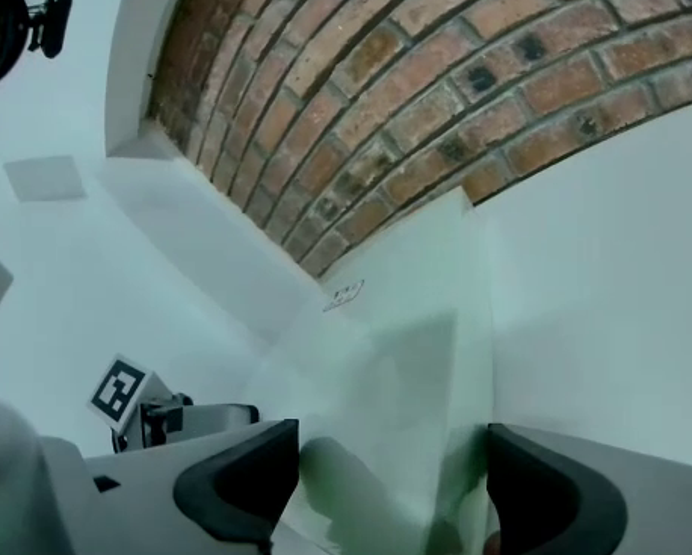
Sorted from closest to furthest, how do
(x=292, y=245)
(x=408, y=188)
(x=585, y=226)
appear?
1. (x=585, y=226)
2. (x=408, y=188)
3. (x=292, y=245)

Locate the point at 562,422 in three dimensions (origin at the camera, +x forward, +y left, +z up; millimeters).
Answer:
(81, -127, -85)

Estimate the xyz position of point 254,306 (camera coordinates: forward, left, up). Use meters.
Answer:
(0.520, 0.210, -0.062)

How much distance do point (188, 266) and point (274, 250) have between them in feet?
0.639

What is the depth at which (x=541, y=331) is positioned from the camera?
0.130m

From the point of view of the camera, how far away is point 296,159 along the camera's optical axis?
396 mm

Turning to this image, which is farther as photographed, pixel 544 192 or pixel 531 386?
pixel 544 192

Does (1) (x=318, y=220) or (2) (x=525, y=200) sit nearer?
(2) (x=525, y=200)

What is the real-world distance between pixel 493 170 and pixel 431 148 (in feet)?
0.299

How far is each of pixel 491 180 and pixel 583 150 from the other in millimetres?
135

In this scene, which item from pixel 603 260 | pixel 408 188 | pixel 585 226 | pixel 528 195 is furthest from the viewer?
pixel 408 188

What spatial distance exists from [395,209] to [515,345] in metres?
0.289

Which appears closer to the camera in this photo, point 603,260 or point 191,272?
point 603,260

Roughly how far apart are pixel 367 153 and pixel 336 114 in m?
0.077

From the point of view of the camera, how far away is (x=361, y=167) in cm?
35.4

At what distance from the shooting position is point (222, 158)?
0.461 meters

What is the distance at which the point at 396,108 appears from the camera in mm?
279

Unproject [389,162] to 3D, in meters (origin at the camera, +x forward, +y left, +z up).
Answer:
(0.331, -0.059, 0.176)

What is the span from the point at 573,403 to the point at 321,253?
0.485 meters

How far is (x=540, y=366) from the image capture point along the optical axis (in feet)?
0.381

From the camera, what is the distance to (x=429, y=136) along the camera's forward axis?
0.282 metres

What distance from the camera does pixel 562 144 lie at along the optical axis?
0.196 meters

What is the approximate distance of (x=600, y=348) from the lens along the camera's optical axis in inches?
3.36
